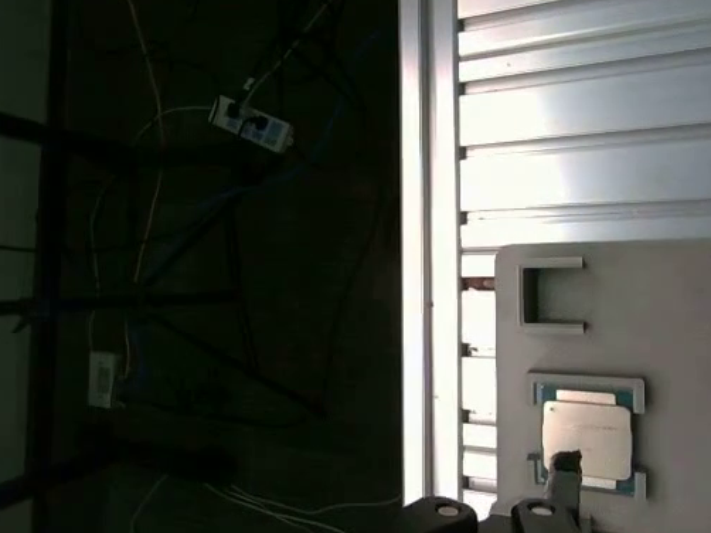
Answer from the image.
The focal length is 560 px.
<question>Compute the depth of the spot at pixel (121, 248) in camera coordinates. In meters, please. Leave out the unit.</question>
<answer>1.36</answer>
<question>Roughly how far is the spot at pixel (167, 389) from the cpu at pixel (587, 437) in the actual scene, in meters? Leave out the unit.</question>
<answer>1.21</answer>
<question>How do the spot at pixel (150, 496) and the tray at pixel (673, 312) compare, which is closer to the camera?</question>
<answer>tray at pixel (673, 312)</answer>
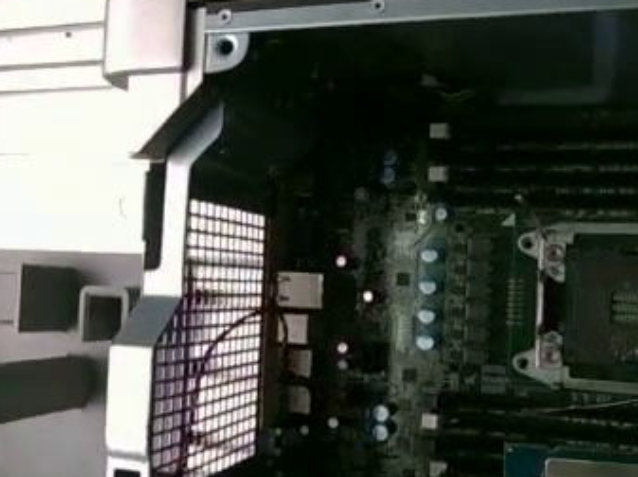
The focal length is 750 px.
<question>Compute the depth of the spot at pixel (271, 277) in camera coordinates. In meters, please. Leave out the unit.</question>
<answer>0.33</answer>
<question>Roughly how far is the spot at pixel (21, 182) from the spot at pixel (199, 339) in the actual scene, in meters? Leave out the unit.</question>
<answer>0.23</answer>
<question>How do the spot at pixel (457, 212) and the spot at pixel (485, 78) compare, which is closer to the camera?</question>
<answer>spot at pixel (485, 78)</answer>
